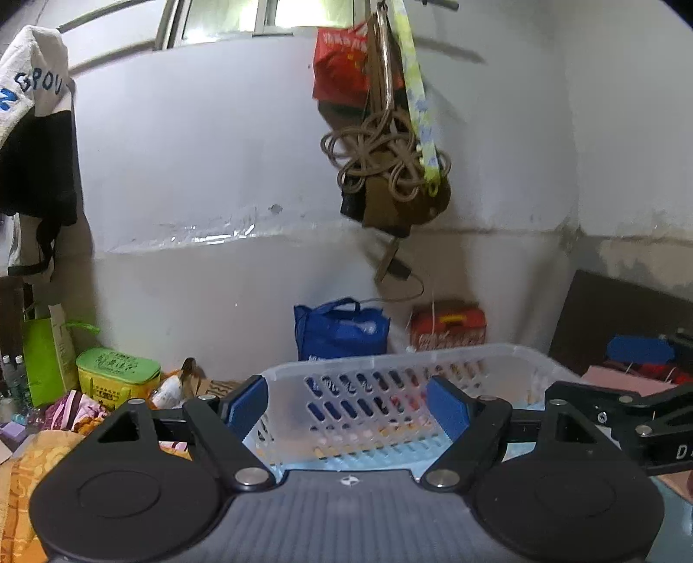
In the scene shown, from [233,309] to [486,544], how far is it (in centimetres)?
96.7

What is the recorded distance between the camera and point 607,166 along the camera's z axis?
875 mm

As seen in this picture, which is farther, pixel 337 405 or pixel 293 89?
pixel 293 89

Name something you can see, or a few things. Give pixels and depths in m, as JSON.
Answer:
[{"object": "laundry basket", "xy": [403, 368], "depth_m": 0.315}]

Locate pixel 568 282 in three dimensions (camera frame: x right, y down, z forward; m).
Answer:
(0.952, -0.108, 1.146)

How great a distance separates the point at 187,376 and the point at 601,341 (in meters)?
1.430

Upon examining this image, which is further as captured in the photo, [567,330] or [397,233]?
[567,330]

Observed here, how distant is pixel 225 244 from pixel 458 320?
77.4cm

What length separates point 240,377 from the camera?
987 millimetres

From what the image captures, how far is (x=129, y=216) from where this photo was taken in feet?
2.648

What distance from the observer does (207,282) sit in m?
0.899

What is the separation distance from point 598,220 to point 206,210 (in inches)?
56.96

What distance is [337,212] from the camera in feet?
3.057

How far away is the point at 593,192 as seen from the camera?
0.984m

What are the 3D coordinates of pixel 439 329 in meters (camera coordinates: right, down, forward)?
(0.302, 0.070, 1.022)

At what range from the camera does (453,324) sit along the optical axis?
1.031m

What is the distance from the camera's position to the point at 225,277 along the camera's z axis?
0.906 metres

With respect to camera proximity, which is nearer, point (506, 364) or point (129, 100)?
point (506, 364)
